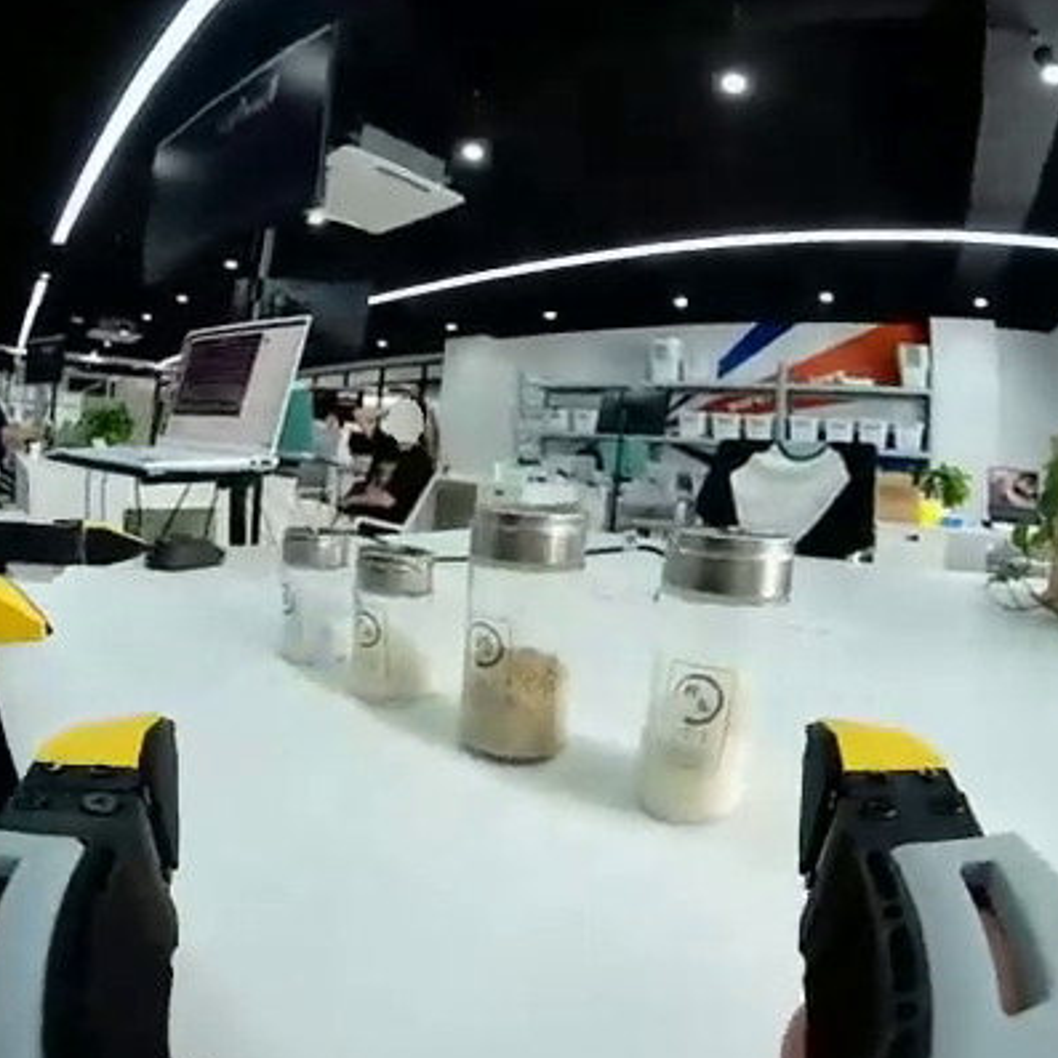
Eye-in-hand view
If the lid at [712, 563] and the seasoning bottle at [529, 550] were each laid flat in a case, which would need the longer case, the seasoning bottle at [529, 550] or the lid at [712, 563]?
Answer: the seasoning bottle
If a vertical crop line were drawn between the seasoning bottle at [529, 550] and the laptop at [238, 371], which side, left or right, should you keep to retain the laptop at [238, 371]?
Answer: left
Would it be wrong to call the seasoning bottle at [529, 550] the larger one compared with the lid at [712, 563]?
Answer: no
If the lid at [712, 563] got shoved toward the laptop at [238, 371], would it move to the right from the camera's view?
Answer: no
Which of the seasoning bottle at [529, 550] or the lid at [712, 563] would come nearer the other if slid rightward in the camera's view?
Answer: the seasoning bottle
